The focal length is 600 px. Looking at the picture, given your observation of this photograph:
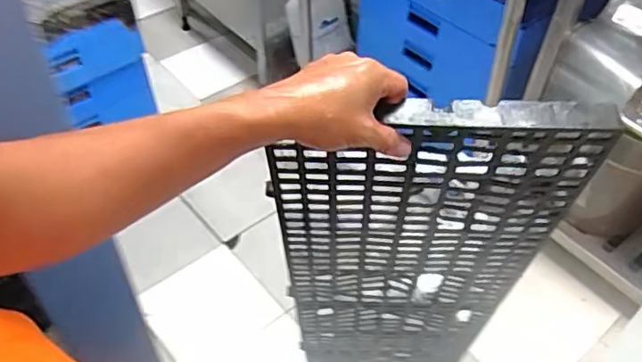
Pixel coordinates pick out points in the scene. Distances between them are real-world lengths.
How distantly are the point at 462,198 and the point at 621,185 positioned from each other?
106.6cm

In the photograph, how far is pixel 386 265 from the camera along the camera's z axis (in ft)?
2.467

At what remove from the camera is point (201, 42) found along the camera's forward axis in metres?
2.270

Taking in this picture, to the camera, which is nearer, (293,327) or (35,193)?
(35,193)

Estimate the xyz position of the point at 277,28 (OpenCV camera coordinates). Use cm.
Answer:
(-13.8, -49.1, 192.5)

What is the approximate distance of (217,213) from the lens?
72.38 inches

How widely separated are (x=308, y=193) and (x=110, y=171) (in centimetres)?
23.4

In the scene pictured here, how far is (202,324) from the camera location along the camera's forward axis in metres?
1.551

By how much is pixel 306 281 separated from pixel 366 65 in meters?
0.431

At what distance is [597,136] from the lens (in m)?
0.498

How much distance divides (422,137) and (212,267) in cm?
122.5

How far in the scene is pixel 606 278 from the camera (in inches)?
62.25

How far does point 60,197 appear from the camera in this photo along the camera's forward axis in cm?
40.2

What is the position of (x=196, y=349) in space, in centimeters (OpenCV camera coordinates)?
(-31.6, 42.8, 152.4)

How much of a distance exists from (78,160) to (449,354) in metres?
0.845

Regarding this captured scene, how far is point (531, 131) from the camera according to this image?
49.5 centimetres

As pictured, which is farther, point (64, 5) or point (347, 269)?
point (347, 269)

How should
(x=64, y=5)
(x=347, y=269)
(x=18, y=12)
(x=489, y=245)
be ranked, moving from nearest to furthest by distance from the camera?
1. (x=18, y=12)
2. (x=64, y=5)
3. (x=489, y=245)
4. (x=347, y=269)

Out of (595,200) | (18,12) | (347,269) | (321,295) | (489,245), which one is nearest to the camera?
(18,12)

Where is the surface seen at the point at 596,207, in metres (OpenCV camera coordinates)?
(0.727, 0.069, 1.549)

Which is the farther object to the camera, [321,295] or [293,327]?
[293,327]

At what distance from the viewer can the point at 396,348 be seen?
1055mm

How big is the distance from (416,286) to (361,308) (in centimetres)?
10.8
